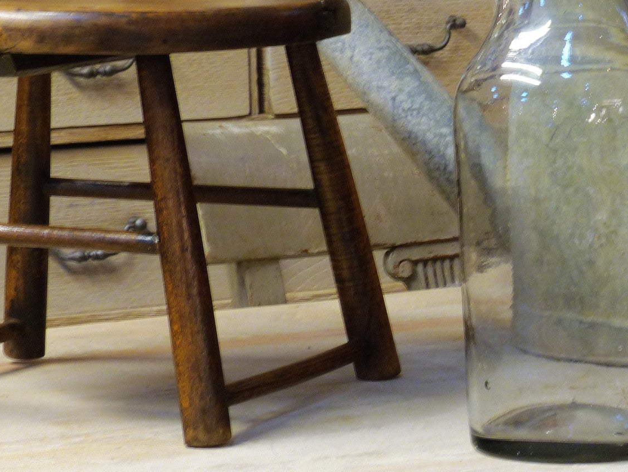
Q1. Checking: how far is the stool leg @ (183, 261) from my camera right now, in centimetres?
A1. About 94.2 cm

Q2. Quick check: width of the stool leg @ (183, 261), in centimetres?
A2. About 2.0 cm

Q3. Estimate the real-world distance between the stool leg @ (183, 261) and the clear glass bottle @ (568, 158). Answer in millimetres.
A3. About 196 mm

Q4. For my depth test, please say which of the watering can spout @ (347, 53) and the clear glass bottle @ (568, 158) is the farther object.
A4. The watering can spout

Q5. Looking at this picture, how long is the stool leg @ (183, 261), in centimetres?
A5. About 18.5 cm

